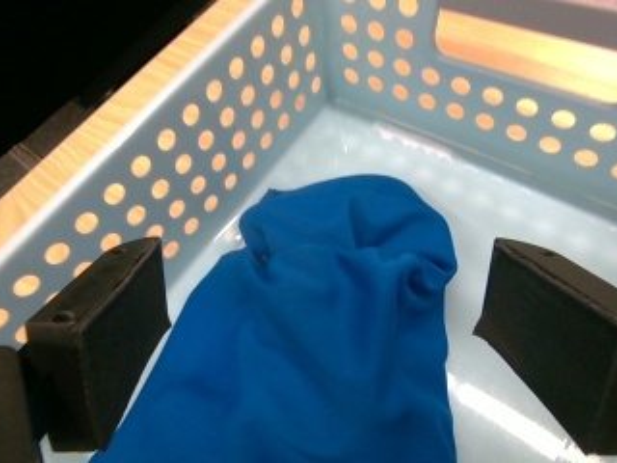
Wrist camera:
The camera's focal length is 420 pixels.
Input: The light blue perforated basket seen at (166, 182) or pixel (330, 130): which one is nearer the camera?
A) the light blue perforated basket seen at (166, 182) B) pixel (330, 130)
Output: A
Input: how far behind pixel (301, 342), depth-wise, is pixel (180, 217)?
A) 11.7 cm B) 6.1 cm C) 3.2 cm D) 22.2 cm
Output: B
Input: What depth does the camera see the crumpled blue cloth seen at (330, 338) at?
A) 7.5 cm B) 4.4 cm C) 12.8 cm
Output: C
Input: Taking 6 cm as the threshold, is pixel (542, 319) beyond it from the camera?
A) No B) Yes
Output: B
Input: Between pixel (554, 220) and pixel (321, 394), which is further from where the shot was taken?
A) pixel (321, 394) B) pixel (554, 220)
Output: B
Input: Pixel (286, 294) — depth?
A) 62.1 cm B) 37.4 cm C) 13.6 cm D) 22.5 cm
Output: C
